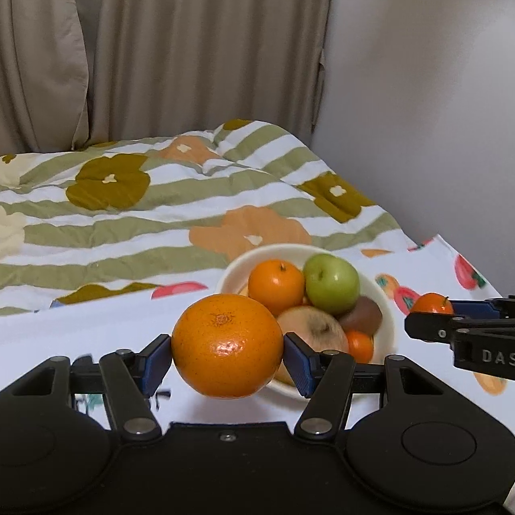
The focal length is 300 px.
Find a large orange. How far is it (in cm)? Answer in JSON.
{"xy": [226, 338], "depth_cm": 13.2}
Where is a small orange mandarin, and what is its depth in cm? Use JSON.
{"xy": [275, 282], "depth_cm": 29.4}
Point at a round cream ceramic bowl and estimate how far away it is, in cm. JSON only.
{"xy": [233, 280], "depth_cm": 32.2}
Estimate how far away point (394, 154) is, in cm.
92.1
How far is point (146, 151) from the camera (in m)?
1.01
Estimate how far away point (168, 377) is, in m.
0.26
